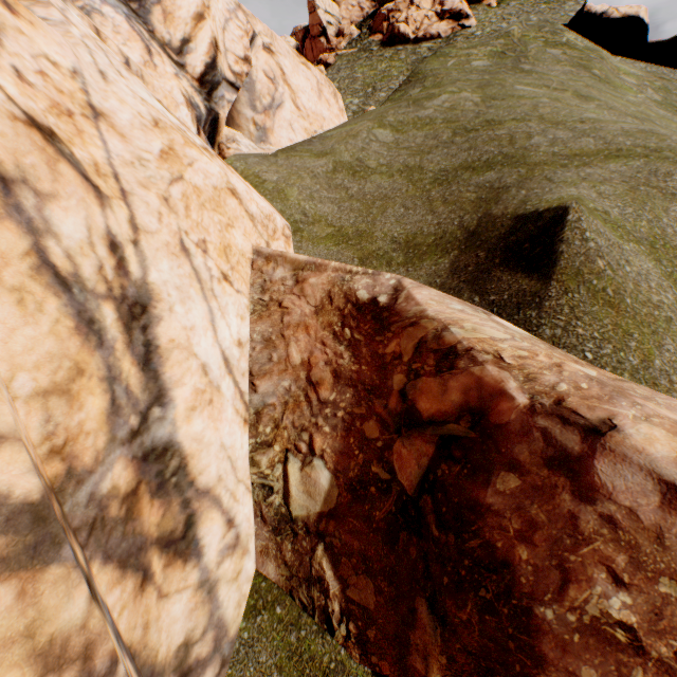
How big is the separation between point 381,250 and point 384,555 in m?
6.67

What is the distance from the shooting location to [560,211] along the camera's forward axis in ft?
19.1

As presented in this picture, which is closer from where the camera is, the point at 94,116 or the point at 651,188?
the point at 94,116

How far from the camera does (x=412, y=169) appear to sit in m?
10.9

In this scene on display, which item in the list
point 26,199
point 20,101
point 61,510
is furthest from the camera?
point 20,101

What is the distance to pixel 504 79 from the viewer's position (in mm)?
16078

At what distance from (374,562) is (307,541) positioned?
914 millimetres

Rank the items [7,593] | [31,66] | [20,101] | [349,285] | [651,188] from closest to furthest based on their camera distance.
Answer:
1. [7,593]
2. [20,101]
3. [31,66]
4. [349,285]
5. [651,188]

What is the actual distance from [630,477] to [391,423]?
2.51 m

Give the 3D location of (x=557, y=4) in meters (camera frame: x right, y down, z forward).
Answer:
(27.96, -42.52, 43.12)

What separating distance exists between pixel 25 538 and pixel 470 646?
11.6ft

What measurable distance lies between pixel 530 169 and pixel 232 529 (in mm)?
9898

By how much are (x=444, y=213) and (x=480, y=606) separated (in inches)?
316

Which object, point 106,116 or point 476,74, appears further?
point 476,74

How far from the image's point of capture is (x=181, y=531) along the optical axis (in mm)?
3848

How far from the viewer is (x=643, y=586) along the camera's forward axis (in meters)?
2.56

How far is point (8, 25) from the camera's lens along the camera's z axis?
367 cm

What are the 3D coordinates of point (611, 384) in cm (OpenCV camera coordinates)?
(314, 53, 389)

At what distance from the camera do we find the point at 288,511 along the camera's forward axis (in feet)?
15.2

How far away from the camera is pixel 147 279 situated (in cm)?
425

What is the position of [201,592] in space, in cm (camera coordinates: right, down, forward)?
(-157, 291, 387)

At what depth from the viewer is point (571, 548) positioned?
9.07 ft

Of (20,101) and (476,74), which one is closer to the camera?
(20,101)
